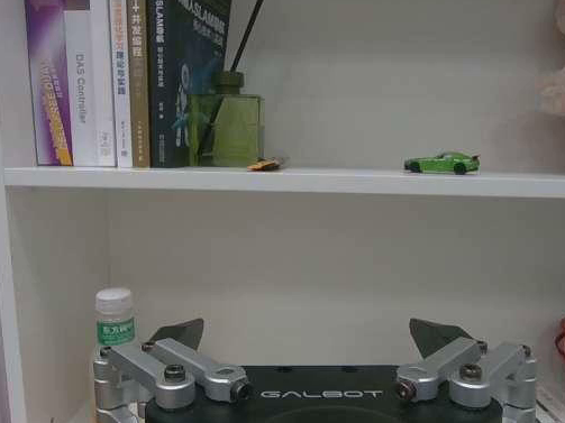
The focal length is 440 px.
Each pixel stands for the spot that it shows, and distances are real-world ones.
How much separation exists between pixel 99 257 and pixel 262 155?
1.025 feet

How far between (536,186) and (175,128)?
38.8 centimetres

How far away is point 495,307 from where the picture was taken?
0.707 metres

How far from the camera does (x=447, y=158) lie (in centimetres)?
49.9

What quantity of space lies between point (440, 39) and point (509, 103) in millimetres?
140

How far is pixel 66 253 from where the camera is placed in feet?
1.917

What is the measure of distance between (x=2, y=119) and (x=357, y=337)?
0.574 meters

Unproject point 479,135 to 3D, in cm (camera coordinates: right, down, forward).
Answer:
(29.6, -11.5, 66.9)

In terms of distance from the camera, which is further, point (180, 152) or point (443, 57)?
point (443, 57)

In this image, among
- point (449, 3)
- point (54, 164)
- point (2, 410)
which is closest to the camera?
point (54, 164)

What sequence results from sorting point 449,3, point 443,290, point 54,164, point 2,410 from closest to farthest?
1. point 54,164
2. point 449,3
3. point 443,290
4. point 2,410

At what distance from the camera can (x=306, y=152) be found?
680 mm

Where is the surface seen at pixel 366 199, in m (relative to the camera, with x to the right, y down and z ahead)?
(0.130, -0.019, 0.684)

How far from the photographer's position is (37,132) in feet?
1.670

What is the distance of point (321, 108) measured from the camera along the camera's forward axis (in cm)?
67.1

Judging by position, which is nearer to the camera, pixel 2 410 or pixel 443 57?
pixel 443 57

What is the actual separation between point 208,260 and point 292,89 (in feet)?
0.975

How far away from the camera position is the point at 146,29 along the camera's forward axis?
484mm

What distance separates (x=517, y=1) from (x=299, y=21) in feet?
1.028

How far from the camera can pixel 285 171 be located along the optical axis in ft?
1.645

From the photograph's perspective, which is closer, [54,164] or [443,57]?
[54,164]

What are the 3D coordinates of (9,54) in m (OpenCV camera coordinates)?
(-0.284, -0.163, 0.464)

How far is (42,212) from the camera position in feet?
1.724
